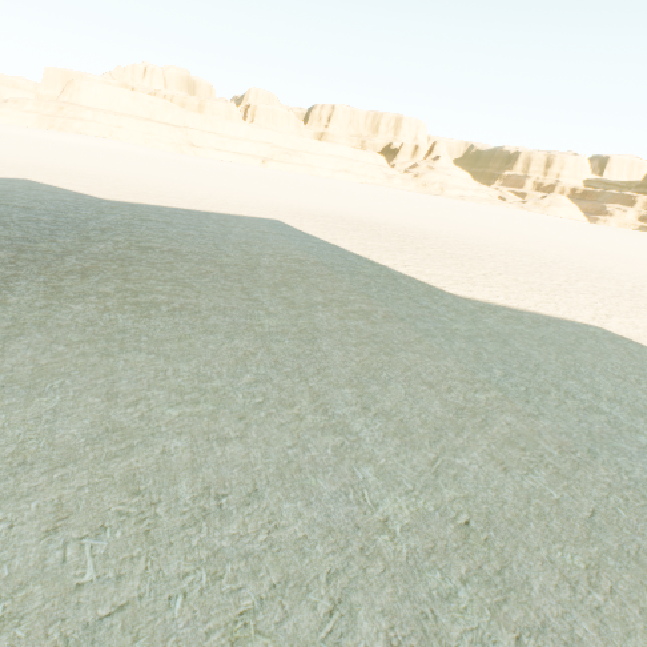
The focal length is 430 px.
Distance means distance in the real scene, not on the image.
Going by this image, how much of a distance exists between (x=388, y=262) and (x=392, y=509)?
393 inches

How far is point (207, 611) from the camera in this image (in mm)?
2466

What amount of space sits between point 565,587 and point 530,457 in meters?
1.52

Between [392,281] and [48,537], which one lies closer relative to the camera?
[48,537]

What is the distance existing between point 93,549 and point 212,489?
2.77 feet

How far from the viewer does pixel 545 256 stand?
2167 cm

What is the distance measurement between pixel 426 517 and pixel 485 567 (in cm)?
48

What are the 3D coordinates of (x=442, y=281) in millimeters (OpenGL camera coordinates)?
(3203, 1192, -11659)

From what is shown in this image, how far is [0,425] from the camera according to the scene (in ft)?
11.2

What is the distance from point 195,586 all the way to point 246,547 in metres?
0.40

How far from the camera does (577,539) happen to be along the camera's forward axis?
358cm

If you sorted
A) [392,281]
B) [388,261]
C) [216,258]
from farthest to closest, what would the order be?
1. [388,261]
2. [392,281]
3. [216,258]

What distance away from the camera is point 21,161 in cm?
2178

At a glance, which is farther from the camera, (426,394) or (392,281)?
(392,281)

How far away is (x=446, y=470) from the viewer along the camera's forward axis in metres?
4.05

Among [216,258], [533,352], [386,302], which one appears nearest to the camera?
[533,352]

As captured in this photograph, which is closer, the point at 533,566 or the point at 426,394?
the point at 533,566

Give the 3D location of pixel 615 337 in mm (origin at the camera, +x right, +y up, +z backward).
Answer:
(6163, -237, -9426)

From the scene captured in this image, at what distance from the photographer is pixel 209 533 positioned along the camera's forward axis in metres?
2.92

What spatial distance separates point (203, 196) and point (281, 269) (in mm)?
13380

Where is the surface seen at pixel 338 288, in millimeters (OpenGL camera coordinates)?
(312, 797, -9143)

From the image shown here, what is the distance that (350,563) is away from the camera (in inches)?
116

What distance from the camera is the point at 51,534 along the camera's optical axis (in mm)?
2671
